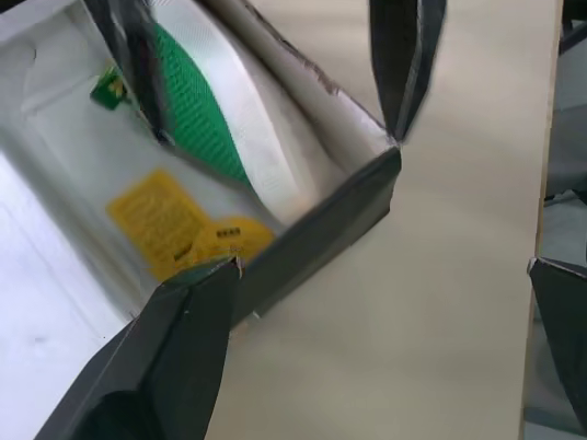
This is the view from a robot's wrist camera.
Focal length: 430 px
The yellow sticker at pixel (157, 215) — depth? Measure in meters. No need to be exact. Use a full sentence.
The yellow sticker at pixel (157, 215) lies at roughly 0.20 m from the camera.
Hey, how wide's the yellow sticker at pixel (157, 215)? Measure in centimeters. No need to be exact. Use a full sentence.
A gripper closing on the yellow sticker at pixel (157, 215) needs an opening of about 3 cm.
